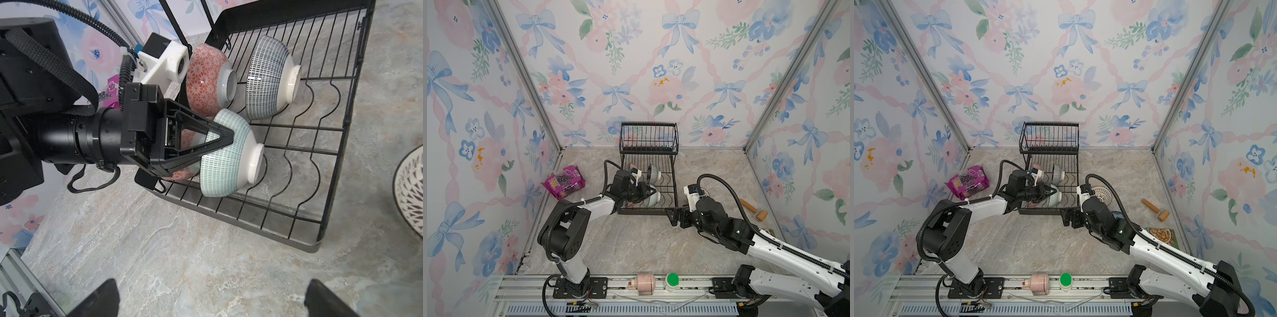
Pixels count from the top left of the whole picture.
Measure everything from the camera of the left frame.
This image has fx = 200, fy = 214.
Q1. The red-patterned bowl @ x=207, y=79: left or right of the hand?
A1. left

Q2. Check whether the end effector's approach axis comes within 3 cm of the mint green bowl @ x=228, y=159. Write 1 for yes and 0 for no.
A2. 1

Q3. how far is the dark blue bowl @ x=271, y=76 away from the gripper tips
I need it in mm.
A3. 265 mm

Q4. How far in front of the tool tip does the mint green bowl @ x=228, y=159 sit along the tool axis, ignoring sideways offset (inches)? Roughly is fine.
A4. 6 in

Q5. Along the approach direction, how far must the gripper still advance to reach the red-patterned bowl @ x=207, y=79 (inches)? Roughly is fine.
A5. 11 in

